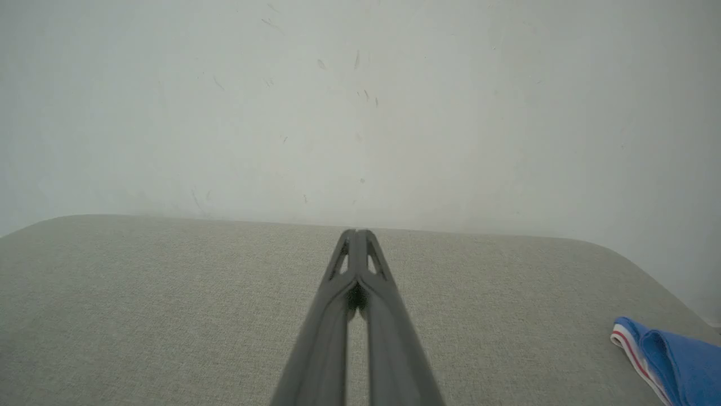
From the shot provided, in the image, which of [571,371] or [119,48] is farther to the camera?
[119,48]

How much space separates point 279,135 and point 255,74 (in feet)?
0.376

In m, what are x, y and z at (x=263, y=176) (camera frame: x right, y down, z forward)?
(-0.210, -0.103, 0.596)

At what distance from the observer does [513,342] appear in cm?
25.0

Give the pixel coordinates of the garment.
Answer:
[676,361]

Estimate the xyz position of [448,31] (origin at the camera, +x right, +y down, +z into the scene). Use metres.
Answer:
(0.148, -0.328, 0.464)

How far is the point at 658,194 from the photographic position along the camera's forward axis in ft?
1.760

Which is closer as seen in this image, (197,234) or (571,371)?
(571,371)

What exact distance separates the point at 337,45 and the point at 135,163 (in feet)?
1.673

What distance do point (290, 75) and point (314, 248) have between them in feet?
1.104

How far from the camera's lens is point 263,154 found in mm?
577

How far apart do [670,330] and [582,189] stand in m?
0.364

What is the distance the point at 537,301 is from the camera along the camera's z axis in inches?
11.75

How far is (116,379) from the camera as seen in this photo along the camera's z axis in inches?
8.24

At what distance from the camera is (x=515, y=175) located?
0.551 m

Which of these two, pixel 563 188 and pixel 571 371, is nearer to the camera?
pixel 571 371

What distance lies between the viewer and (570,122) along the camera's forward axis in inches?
19.77

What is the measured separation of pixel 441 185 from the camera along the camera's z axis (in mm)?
571
